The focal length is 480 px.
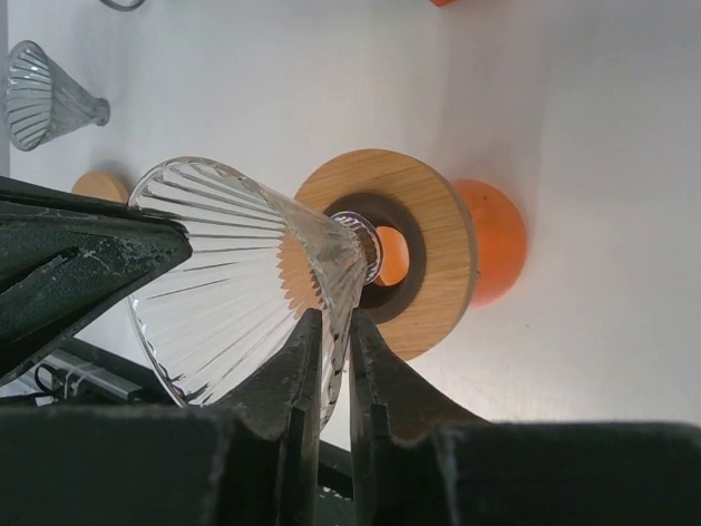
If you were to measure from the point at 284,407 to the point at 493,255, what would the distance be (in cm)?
23.9

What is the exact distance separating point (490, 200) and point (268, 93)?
8.80 inches

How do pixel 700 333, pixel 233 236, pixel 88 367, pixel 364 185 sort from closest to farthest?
1. pixel 233 236
2. pixel 364 185
3. pixel 700 333
4. pixel 88 367

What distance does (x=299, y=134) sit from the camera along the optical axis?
40.6 centimetres

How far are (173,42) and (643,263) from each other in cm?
45.8

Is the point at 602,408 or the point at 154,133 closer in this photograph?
the point at 602,408

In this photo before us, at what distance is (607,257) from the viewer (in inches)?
11.57

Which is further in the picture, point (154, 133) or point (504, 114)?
point (154, 133)

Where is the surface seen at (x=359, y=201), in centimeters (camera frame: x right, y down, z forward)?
(0.4, -2.8, 21.8)

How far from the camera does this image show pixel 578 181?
0.299 m

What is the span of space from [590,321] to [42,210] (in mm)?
295

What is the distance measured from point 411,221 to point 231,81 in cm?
30.9

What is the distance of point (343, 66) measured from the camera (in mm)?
378

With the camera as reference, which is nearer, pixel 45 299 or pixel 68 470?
pixel 68 470

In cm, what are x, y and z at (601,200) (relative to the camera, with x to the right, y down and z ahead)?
(15.2, -3.8, 29.3)

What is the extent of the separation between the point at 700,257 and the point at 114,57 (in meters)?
0.575

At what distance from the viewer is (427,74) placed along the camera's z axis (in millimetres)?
343

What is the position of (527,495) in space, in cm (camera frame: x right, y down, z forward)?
(1.1, 1.4, 3.0)

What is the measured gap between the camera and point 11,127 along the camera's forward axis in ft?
1.662

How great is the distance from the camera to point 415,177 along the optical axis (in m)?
0.206

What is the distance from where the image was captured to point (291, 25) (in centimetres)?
40.1

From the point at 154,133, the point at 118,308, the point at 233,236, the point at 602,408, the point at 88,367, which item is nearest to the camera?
the point at 233,236

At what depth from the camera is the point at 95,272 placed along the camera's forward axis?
15.6 centimetres
